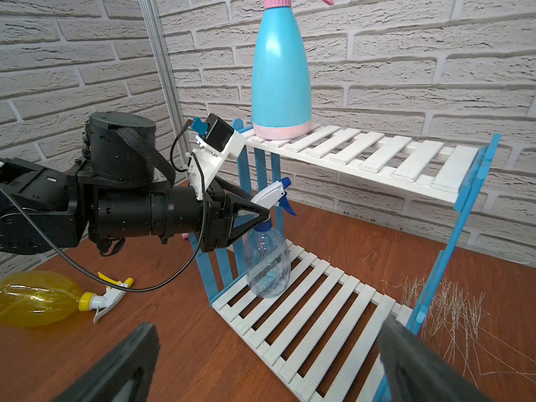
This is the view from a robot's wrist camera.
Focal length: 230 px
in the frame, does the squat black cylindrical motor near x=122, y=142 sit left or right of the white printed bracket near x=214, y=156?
left
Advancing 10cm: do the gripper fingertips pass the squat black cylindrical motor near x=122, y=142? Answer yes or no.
no
